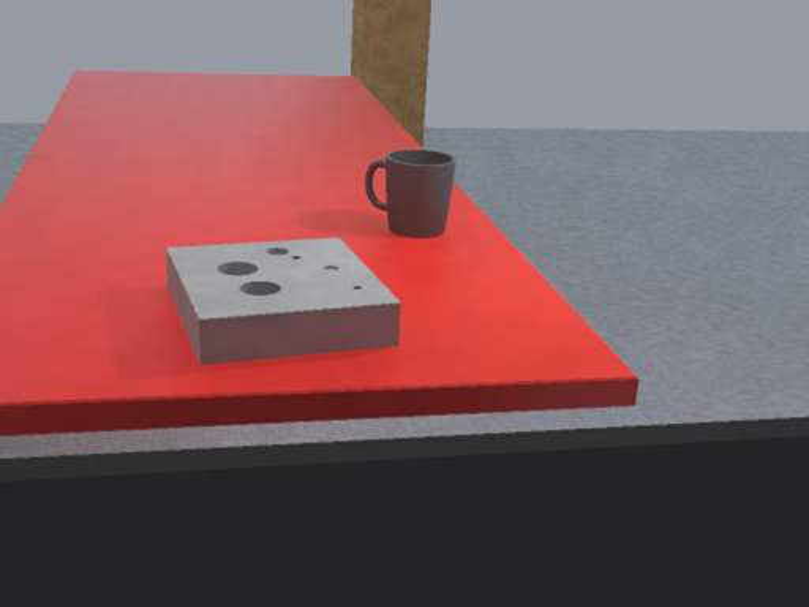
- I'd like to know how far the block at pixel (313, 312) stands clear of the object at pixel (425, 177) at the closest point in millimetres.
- About 161 millimeters
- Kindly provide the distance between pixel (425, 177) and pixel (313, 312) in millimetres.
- About 369 millimeters
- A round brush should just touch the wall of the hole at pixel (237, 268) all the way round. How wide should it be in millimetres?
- About 40 millimeters
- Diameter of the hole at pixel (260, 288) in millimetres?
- About 38 millimeters
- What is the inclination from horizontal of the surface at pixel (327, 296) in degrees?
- About 0°
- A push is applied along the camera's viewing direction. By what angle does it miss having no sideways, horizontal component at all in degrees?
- About 69°
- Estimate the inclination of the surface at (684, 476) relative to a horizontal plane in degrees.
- About 90°
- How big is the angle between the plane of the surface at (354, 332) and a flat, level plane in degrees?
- About 90°
